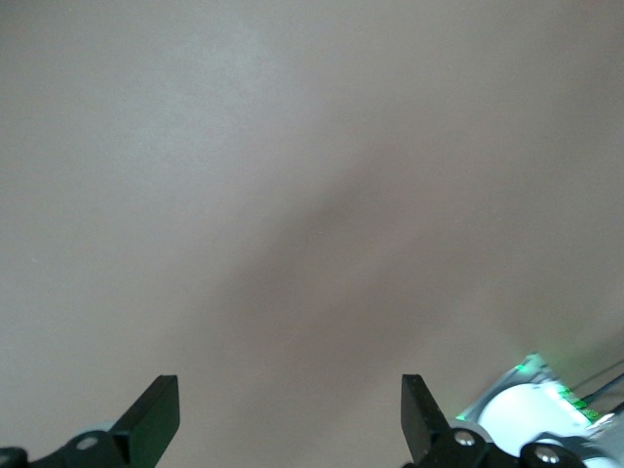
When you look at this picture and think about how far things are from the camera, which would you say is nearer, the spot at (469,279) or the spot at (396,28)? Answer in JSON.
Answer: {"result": "spot at (396,28)"}
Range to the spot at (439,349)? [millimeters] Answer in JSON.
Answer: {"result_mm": 585}
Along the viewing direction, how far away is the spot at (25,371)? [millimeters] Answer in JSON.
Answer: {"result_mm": 476}
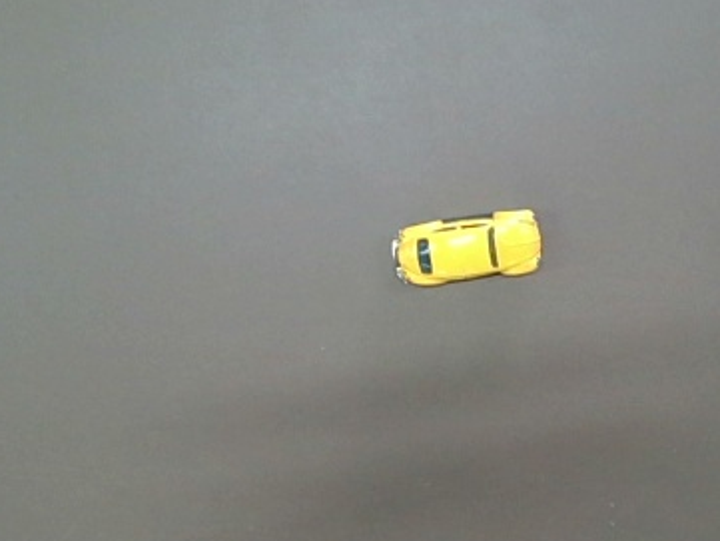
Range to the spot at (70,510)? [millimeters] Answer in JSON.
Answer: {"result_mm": 630}
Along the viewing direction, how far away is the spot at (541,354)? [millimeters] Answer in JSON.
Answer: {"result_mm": 589}
